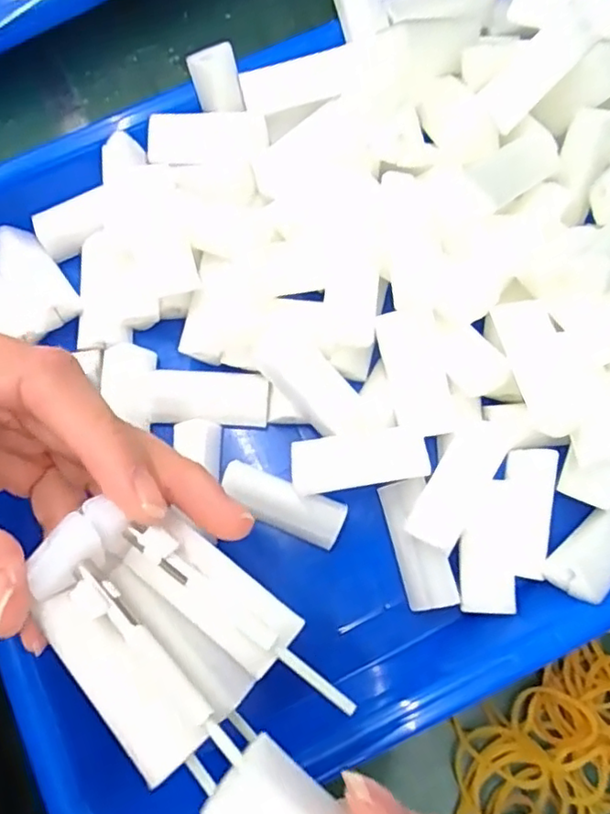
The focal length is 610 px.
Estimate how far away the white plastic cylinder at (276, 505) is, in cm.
22.2
